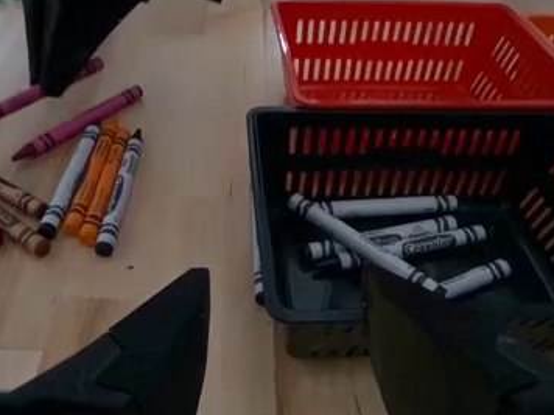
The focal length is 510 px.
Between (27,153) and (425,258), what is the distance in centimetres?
21.8

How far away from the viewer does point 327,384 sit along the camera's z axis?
200 millimetres

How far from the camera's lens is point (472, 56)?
337mm

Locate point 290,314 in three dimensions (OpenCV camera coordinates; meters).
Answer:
(0.004, 0.034, 0.160)

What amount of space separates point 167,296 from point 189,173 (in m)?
0.197

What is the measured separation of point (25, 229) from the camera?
0.760ft

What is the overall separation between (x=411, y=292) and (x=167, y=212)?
18.3cm

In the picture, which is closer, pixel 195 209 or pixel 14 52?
pixel 195 209

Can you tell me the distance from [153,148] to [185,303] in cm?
22.1

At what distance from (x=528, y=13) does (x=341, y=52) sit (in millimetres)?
245

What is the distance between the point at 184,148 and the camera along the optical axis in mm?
293

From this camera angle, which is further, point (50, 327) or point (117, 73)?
point (117, 73)

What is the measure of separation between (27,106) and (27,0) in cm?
7.1

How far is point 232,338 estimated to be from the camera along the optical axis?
21.0 cm

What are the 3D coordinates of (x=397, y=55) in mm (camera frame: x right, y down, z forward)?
(79, -100, 334)

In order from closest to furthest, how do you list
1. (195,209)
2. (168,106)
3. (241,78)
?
(195,209) < (168,106) < (241,78)

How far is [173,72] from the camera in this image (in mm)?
350

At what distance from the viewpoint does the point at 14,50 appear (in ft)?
1.160

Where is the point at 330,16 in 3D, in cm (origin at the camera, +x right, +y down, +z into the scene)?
(3.3, -12.0, 31.6)

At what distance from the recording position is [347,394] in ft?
0.648

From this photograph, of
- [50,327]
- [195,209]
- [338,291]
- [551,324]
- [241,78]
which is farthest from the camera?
[241,78]

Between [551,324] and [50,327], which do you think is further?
[50,327]

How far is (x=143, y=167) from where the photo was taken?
0.914 feet
